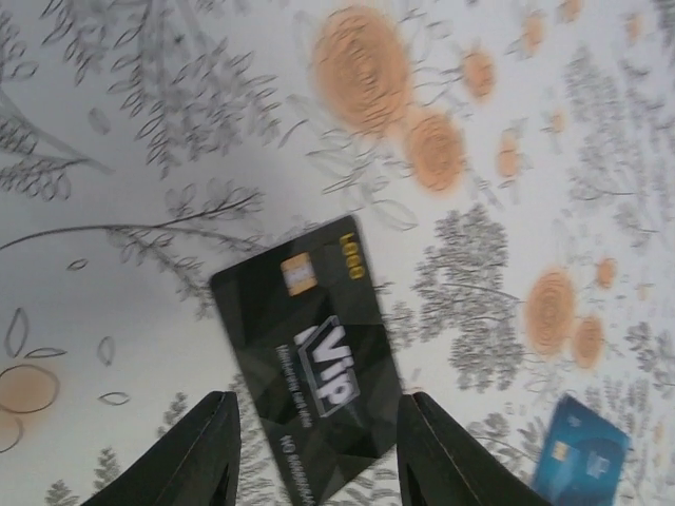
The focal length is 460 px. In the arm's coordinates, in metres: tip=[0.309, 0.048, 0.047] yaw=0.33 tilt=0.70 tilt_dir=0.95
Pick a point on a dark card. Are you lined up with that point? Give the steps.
Dark card: at (295, 295)
Where the gripper would land if lowered vertically: (239, 367)
Error right in the picture ≈ 0.018 m
Error up in the picture ≈ 0.019 m
Picture right, in the arm's axes = (cos(yaw), sin(yaw)) = (cos(0.33), sin(0.33)) = (0.946, 0.324)
Picture up, in the arm's axes = (-sin(yaw), cos(yaw)) = (-0.324, 0.946)
Move = error right × picture right + error up × picture up = 0.018 × (0.946, 0.324) + 0.019 × (-0.324, 0.946) = (0.011, 0.024) m
Goal = tip + move = (0.309, 0.048) + (0.011, 0.024) = (0.320, 0.072) m
Distance to move = √(0.011² + 0.024²) = 0.026 m
Lined up (within 0.02 m)? 0.026 ≥ 0.02, so no
